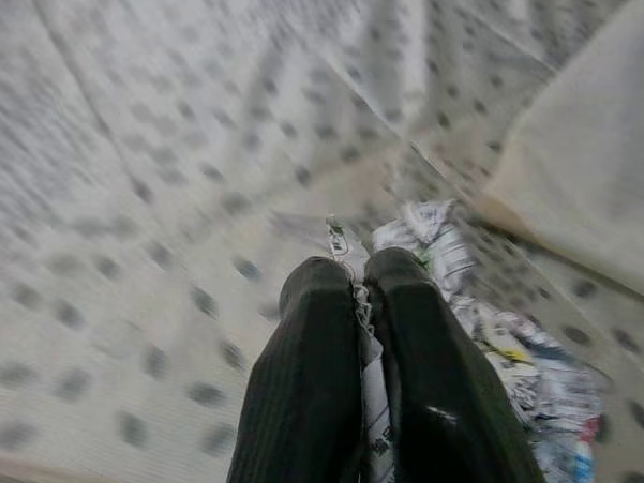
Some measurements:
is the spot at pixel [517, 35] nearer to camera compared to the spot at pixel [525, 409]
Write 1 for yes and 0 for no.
0

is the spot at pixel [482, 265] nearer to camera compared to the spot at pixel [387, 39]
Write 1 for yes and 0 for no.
1

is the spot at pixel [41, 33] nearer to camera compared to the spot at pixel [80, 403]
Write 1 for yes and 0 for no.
0

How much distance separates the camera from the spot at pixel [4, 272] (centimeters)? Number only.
12.7

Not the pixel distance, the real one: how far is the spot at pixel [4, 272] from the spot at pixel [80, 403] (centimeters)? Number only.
4.8

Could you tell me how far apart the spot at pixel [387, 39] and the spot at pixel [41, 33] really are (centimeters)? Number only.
14.9

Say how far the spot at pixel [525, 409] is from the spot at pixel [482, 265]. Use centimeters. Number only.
4.6

